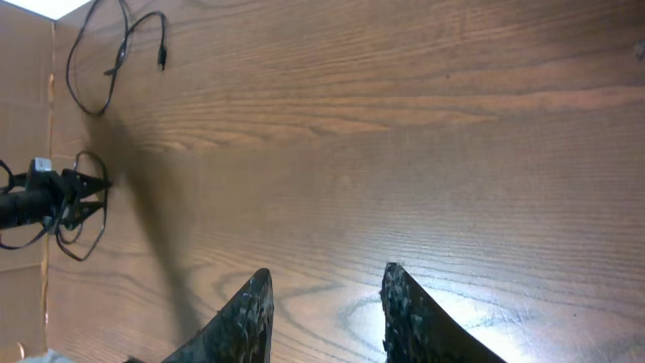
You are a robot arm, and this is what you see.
Let me know the depth of the spot at (381, 344).
That's 362 mm.

Estimate how far the spot at (245, 62) lies from the spot at (381, 344) in the physical scene.
Looks like 412 mm.

What is the depth value of the spot at (378, 180)?
About 368 mm.

Looking at this photo, would you say the spot at (239, 67) is nearer to the camera than the spot at (319, 297)? (yes/no)
No.

From this vantage point, how far off is the spot at (245, 62)?
Estimated at 475 mm.

Tell me which of the spot at (61, 131) and the spot at (325, 294) is more distant from the lens.
The spot at (61, 131) sits farther back.

